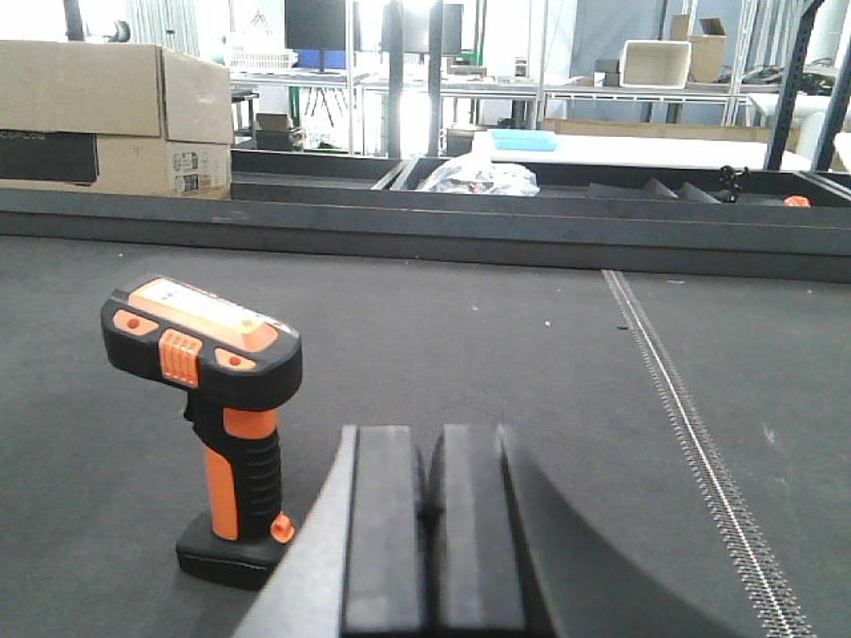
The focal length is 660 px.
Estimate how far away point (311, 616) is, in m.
0.074
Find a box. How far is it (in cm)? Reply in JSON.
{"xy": [99, 118], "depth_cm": 97.7}
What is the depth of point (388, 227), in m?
0.966
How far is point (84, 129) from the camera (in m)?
0.984
